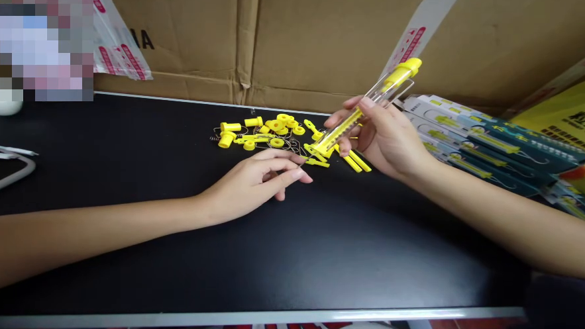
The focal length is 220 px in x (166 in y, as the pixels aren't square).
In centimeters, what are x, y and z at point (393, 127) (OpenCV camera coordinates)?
(9.9, -5.0, 22.5)

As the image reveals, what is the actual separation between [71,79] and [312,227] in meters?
0.460

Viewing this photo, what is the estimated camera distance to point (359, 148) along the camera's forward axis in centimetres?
28.1

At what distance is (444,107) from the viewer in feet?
1.214

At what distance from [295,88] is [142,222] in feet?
1.162

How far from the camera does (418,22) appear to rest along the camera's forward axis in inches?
12.04

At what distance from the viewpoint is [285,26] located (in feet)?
0.951

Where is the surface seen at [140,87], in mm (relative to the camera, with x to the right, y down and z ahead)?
(-280, -186, 353)

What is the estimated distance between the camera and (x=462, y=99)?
450 mm

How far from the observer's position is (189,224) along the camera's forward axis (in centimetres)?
19.3

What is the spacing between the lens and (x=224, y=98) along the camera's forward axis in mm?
390

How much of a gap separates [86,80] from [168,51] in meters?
0.151

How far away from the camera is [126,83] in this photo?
342 millimetres

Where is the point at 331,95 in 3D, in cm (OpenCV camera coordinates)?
(7.3, -17.6, 41.3)

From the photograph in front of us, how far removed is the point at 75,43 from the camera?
277 mm

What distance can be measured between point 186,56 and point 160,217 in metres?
0.318

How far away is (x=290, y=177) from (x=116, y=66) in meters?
0.371
